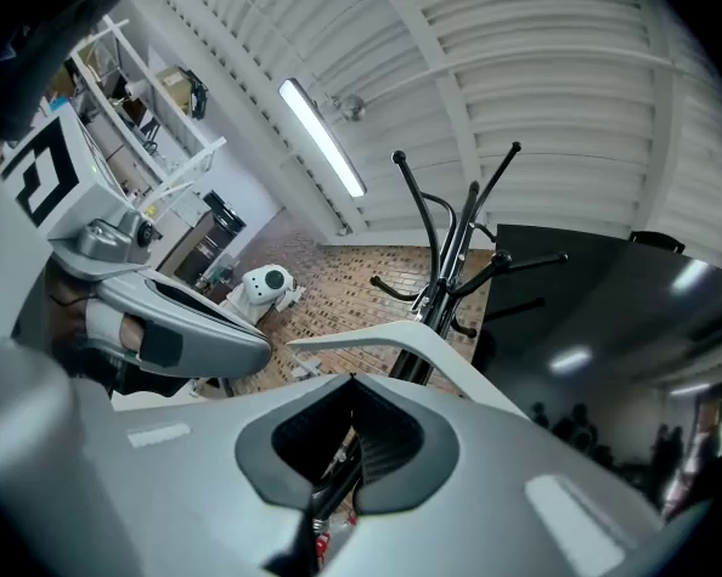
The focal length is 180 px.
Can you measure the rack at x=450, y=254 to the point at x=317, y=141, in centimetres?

152 cm

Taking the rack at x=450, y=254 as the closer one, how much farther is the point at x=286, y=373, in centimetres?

121 cm

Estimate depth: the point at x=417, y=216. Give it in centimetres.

192 cm

